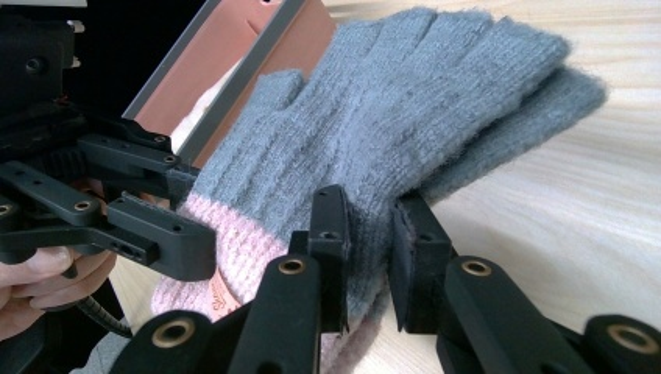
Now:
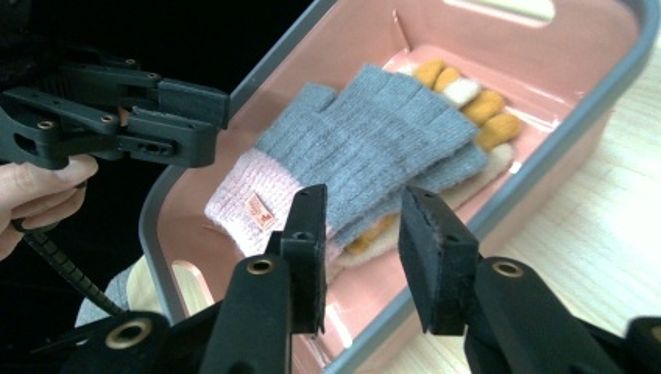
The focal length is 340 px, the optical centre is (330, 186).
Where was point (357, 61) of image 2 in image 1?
[232, 52]
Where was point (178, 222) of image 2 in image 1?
hidden
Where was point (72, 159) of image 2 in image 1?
moved
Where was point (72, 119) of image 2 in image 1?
moved
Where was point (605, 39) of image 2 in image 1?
out of view
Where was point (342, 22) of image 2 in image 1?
[213, 28]
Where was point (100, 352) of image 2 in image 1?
on the gripper
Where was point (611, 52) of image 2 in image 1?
out of view
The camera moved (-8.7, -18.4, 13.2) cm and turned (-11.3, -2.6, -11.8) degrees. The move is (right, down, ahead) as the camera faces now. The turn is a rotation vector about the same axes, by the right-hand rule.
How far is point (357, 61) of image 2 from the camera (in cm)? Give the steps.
Match in image 1: (232, 52)
Lens distortion: small
Corrected for the turn = (232, 52) rotated by (11.3, 2.6, 11.8) degrees = (278, -49)
Disparity in y = -49 − 61 = -110 px
Pixels from centre = -49 − 186 = -235 px
Depth = (focal length × move down − pixels from centre × move ahead) / disparity = (340 × (-18.4) − (-235) × 13.2) / (-110) = (-6256 − (-3102)) / (-110) = -3154 / (-110) = 28.7 cm
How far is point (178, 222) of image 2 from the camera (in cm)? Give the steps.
Match in image 1: hidden, so can't triangulate
Depth by eye ≈ 26.1 cm
